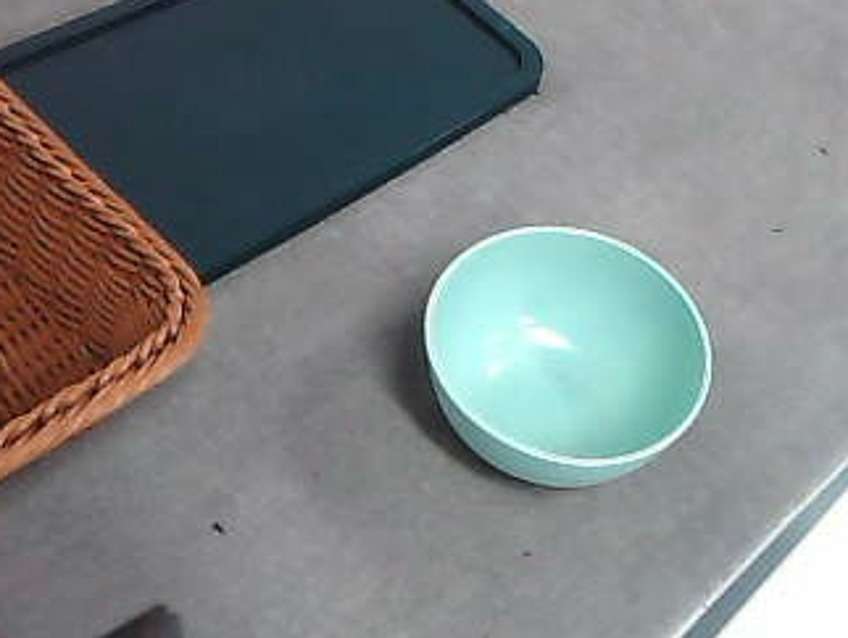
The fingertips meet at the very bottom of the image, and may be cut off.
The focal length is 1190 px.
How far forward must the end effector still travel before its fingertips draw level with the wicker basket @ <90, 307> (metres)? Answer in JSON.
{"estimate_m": 0.351}
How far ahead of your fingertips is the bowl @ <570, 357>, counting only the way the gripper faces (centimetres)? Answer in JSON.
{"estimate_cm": 40.6}
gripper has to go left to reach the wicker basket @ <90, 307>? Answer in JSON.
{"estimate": true}
